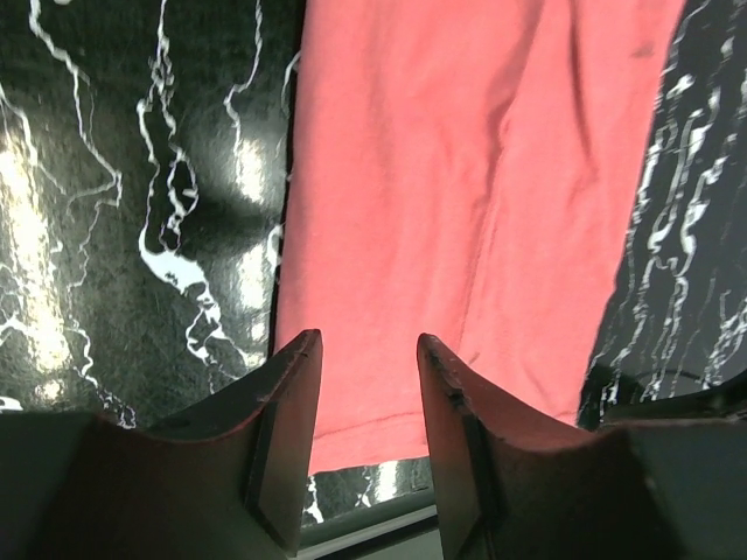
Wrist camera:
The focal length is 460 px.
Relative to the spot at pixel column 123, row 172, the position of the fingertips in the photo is lower.
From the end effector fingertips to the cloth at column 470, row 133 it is 144 mm.
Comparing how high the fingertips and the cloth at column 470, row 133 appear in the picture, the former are lower.
